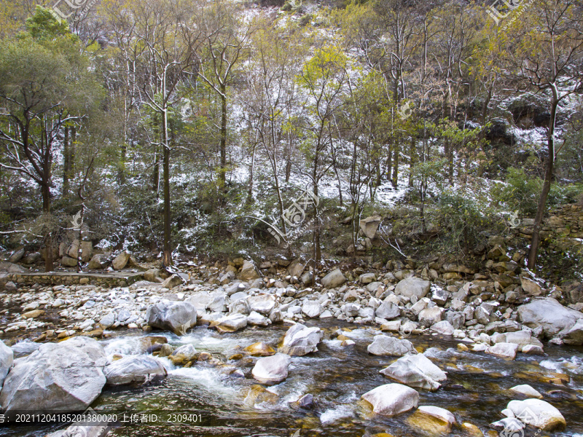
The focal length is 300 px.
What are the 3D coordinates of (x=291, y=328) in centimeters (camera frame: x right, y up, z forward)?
(-1, -244, 671)

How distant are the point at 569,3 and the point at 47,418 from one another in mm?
13786

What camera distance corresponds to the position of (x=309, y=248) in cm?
1265

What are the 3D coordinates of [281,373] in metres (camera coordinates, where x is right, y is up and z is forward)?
(-0.16, -2.54, 4.96)

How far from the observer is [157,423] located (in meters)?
3.79

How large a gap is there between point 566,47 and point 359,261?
9242 mm

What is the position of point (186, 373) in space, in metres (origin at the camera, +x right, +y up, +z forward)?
(-1.77, -2.62, 5.14)

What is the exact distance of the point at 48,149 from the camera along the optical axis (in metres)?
11.9

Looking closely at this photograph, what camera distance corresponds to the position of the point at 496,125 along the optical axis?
18.6 m

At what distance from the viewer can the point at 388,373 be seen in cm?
494

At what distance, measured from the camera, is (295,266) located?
38.5ft

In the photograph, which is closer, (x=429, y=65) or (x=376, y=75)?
(x=376, y=75)

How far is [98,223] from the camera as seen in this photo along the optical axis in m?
14.1

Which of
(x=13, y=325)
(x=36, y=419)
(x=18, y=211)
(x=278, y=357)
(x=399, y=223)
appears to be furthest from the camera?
(x=18, y=211)

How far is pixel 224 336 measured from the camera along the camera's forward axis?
6971 mm

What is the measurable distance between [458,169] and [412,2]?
9.90 m

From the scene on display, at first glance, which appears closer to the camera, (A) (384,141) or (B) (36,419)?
(B) (36,419)

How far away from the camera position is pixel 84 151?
45.0 ft

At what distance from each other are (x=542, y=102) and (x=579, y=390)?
1992 centimetres

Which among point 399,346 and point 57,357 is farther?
point 399,346

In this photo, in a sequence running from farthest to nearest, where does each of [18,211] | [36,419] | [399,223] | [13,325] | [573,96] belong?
[573,96], [18,211], [399,223], [13,325], [36,419]

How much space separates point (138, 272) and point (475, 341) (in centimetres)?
1158

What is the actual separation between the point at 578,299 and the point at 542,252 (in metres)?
1.99
